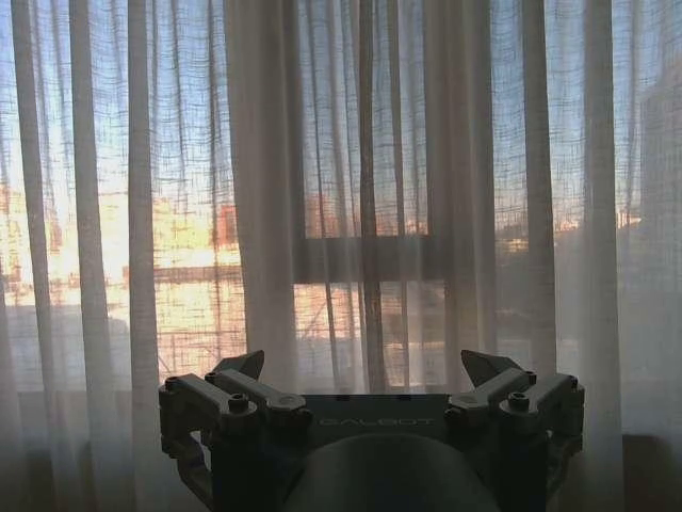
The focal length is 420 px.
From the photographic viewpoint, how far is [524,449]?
103 millimetres

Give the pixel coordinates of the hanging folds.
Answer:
(266, 192)
